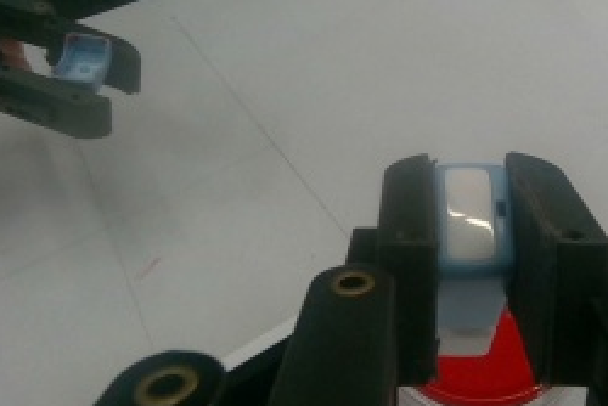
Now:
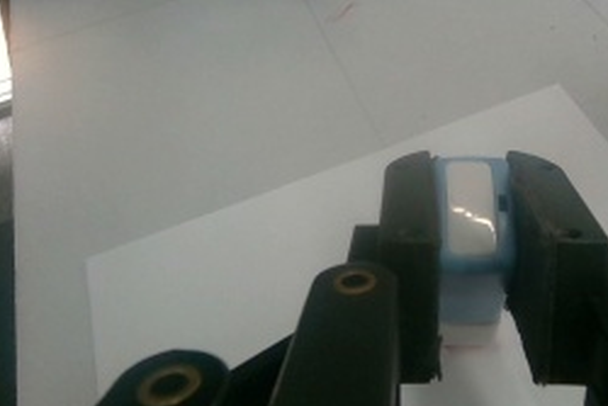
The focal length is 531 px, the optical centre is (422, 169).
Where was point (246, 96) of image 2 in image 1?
[60, 363]
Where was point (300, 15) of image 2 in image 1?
[114, 277]
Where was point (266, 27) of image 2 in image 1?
[84, 293]
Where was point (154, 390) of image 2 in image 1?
on the gripper
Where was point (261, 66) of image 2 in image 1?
[76, 332]
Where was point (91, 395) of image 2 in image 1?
out of view
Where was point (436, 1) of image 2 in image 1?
[225, 246]
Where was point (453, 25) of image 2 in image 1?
[236, 267]
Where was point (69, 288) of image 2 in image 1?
out of view
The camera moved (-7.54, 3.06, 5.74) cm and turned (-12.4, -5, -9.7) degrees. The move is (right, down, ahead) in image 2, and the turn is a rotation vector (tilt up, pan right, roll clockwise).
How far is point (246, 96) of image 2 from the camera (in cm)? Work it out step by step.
Match in image 1: (60, 363)
Lens distortion: small
With the camera's turn undone = (60, 363) rotated by (12.4, 5, 9.7) degrees = (121, 181)
Shift in x = 121 - 246 = -125 px
Pixels from centre = 121 - 422 = -301 px
Depth = (focal length * move right - pixels from centre * move ahead) / shift = (531 * (-7.54) - (-301) * 5.74) / (-125) = (-4003.74 - (-1727.74)) / (-125) = -2276 / (-125) = 18.2 cm
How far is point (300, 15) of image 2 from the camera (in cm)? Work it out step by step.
Match in image 1: (114, 277)
Lens distortion: small
With the camera's turn undone = (114, 277) rotated by (12.4, 5, 9.7) degrees = (172, 112)
Shift in x = 172 - 300 = -128 px
Pixels from centre = 172 - 422 = -250 px
Depth = (focal length * move right - pixels from centre * move ahead) / shift = (531 * (-7.54) - (-250) * 5.74) / (-128) = (-4003.74 - (-1435)) / (-128) = -2568.74 / (-128) = 20.1 cm
